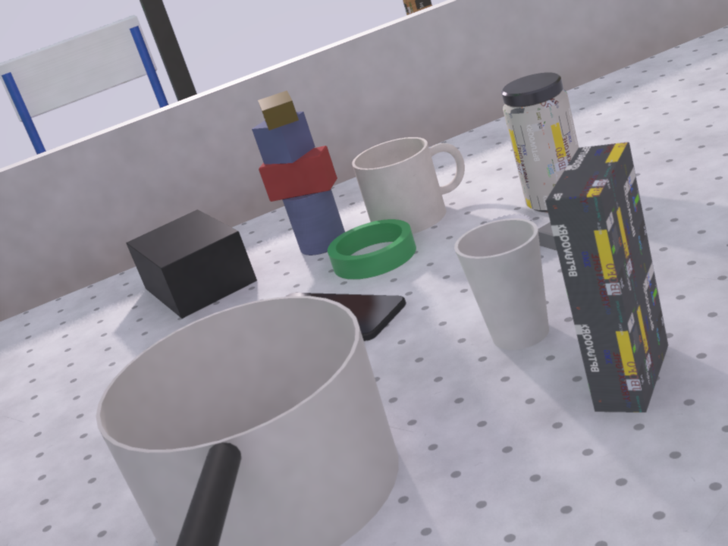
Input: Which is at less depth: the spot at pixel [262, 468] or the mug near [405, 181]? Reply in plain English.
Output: I'd say the spot at pixel [262, 468].
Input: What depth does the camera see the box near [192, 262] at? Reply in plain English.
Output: It's about 1119 mm away.
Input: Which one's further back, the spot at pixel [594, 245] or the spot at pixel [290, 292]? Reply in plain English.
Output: It would be the spot at pixel [290, 292].
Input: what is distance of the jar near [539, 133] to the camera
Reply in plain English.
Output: 1052 mm from the camera.
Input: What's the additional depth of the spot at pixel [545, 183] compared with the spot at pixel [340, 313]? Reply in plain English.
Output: It's 300 mm farther away.
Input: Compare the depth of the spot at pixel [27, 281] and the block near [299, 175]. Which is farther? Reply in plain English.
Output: That would be the spot at pixel [27, 281].
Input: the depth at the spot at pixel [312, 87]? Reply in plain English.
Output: Its depth is about 1414 mm.
